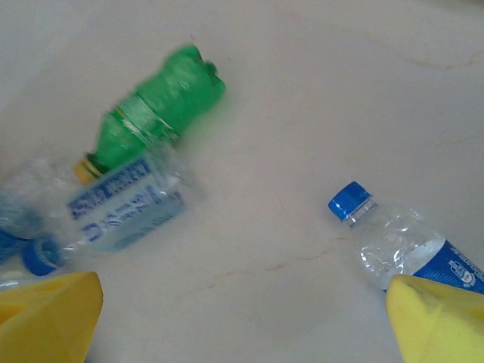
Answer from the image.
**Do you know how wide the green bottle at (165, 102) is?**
From the image, the width of the green bottle at (165, 102) is estimated at 1.9 inches.

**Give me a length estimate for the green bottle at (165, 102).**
The actual length of the green bottle at (165, 102) is close to 6.2 inches.

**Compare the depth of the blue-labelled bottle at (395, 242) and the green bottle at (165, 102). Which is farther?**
Looking at the blue-labelled bottle at (395, 242) and the green bottle at (165, 102), the one further back is the green bottle.

